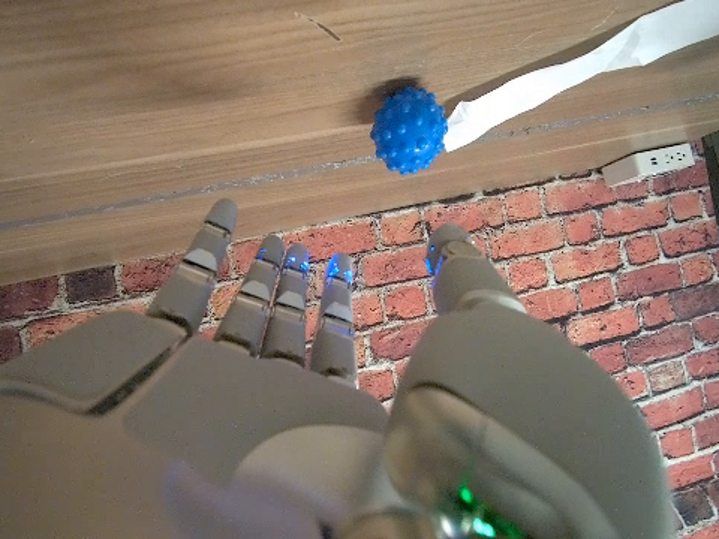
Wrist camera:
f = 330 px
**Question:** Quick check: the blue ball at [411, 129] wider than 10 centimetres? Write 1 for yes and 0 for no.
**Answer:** 0

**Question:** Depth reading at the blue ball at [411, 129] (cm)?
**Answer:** The distance between the lens and the blue ball at [411, 129] is 25.0 centimetres.

